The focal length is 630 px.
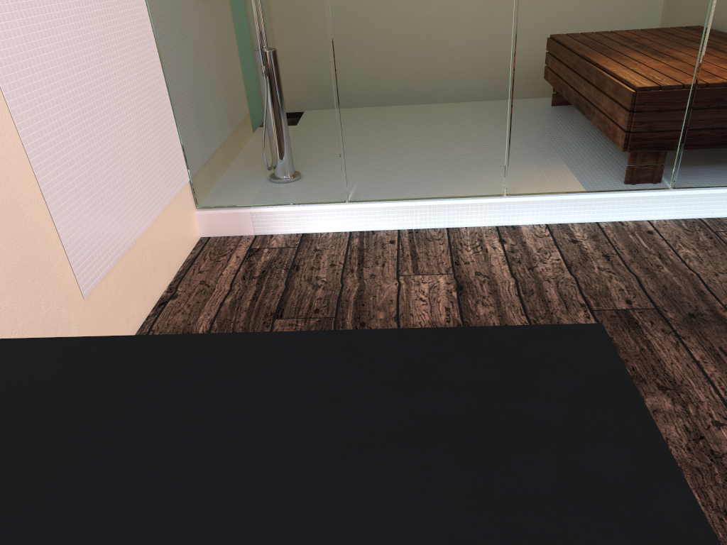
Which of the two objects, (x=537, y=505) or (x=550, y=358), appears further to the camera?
(x=550, y=358)

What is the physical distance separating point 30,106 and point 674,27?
217 centimetres

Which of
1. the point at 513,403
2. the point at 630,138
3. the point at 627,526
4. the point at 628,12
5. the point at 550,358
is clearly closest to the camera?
the point at 627,526

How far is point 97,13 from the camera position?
1.98 metres

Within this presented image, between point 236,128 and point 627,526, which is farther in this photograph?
point 236,128

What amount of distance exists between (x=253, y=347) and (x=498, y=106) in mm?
2167

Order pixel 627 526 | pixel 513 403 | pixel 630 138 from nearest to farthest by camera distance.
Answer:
pixel 627 526, pixel 513 403, pixel 630 138

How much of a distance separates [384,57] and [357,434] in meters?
2.20

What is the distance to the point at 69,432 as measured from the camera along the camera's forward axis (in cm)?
49

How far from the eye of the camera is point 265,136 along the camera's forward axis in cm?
260

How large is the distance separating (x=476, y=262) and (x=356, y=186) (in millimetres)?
632

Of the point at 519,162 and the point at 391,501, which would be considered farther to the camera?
the point at 519,162

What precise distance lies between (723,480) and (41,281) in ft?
5.61

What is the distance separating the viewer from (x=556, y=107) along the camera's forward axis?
8.14 feet

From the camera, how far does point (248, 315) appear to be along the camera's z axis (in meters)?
2.20

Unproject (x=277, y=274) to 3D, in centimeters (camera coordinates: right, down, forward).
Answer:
(-33, -9, 246)

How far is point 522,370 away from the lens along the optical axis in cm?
53

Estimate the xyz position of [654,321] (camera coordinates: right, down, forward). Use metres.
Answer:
(0.93, 0.07, 2.00)

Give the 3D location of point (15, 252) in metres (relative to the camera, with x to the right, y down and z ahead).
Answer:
(-0.83, -0.11, 1.50)

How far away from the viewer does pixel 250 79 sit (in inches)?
97.7

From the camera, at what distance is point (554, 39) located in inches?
92.7

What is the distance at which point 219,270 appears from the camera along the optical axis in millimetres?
2534

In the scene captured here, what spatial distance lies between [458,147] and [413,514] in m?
2.34
